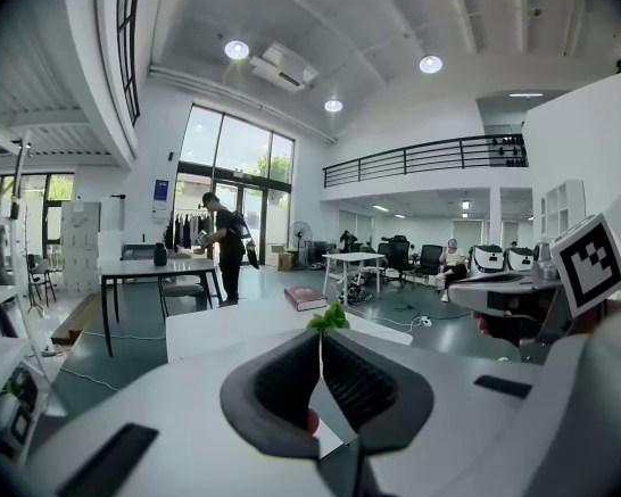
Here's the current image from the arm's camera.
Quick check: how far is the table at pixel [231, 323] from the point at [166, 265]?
4.6 feet
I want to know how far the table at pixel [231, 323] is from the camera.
2.1 feet
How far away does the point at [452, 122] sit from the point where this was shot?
10.0 feet
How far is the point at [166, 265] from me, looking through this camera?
4.8 feet
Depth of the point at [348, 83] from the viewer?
13.1 feet
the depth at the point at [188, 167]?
11.9 feet
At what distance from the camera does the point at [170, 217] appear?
11.0 feet
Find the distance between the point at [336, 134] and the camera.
19.4 feet
